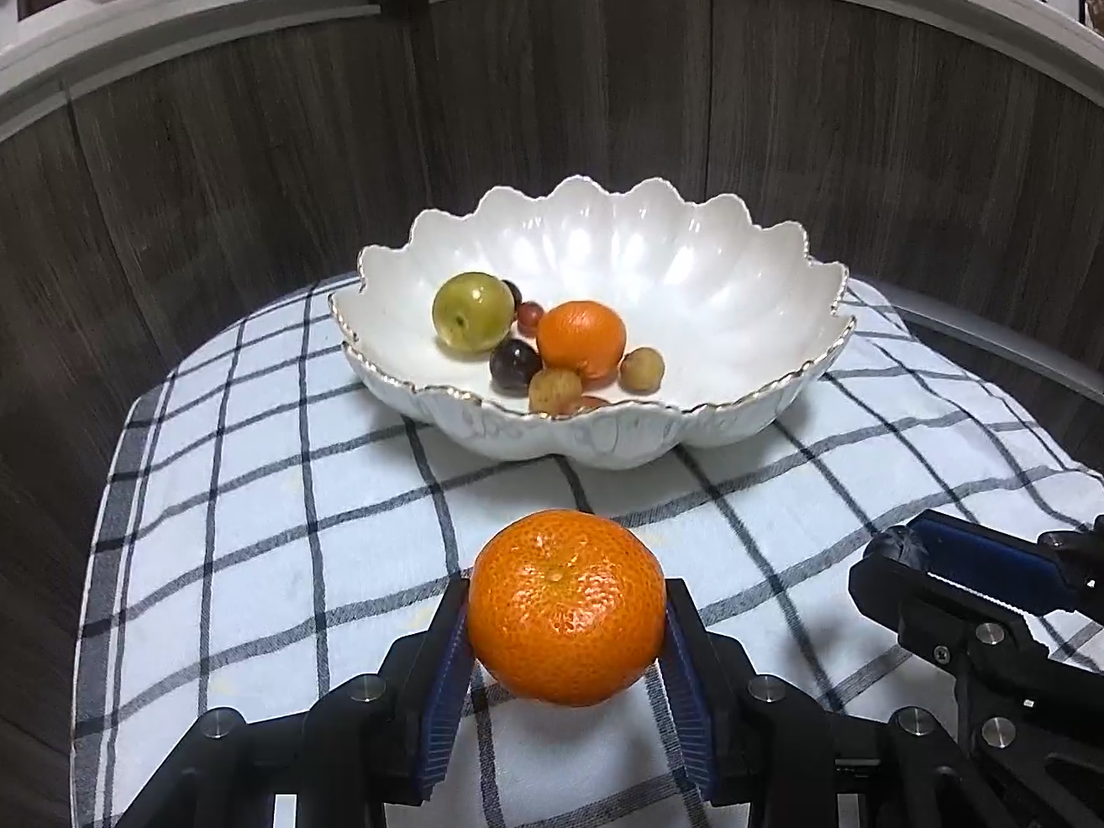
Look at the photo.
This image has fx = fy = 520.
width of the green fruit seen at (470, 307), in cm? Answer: 4.7 centimeters
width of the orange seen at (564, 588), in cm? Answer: 4.1 centimeters
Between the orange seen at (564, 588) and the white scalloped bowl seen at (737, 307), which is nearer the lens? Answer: the orange
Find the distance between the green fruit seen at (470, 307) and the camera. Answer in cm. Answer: 27.8 centimeters
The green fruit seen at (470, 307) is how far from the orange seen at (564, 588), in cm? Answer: 21.7 centimeters
